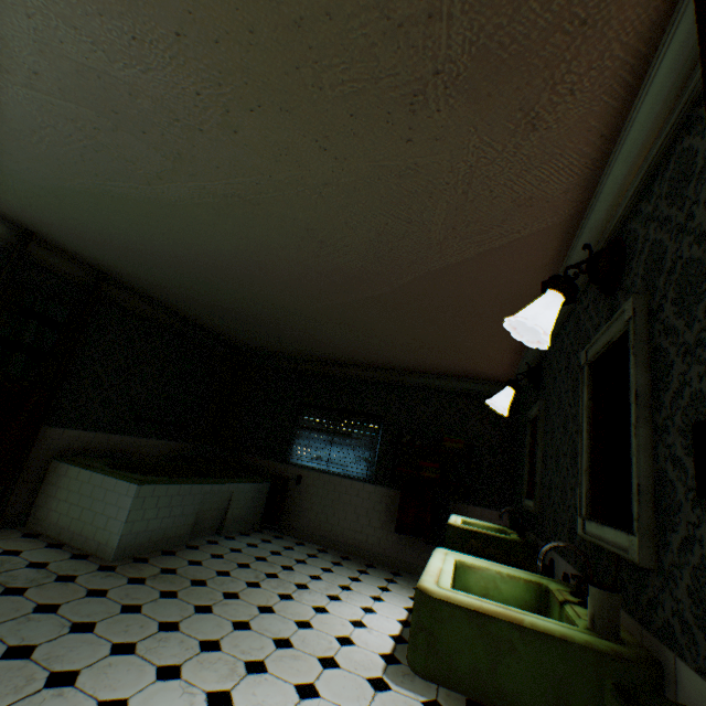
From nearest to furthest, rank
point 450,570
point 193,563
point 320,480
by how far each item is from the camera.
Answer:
1. point 450,570
2. point 193,563
3. point 320,480

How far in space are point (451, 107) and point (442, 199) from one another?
61 cm

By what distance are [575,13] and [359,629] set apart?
448 centimetres

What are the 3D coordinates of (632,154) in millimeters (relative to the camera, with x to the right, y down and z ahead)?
(1263, -895, 1595)

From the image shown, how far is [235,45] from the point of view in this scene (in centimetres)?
159

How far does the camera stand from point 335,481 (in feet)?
20.7

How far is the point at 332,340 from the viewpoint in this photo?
18.2ft

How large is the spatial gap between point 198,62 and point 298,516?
20.8ft

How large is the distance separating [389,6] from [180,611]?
14.0 feet

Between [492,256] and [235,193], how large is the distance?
198 centimetres

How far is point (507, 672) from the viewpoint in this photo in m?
1.17

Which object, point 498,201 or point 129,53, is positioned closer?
point 129,53

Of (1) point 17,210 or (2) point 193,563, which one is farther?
(2) point 193,563

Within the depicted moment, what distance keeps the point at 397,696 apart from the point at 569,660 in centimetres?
206

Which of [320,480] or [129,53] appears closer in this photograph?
[129,53]

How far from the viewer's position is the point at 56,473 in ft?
14.4

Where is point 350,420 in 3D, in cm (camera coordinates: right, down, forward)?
(-5, 127, 662)

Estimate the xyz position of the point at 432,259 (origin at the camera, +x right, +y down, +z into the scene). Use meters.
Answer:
(0.66, -0.76, 2.90)

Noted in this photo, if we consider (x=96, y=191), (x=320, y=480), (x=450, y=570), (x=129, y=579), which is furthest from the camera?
(x=320, y=480)

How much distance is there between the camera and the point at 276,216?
9.04 feet

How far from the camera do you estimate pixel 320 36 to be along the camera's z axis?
149 cm

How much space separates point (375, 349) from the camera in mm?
5543

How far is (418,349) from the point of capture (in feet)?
16.8
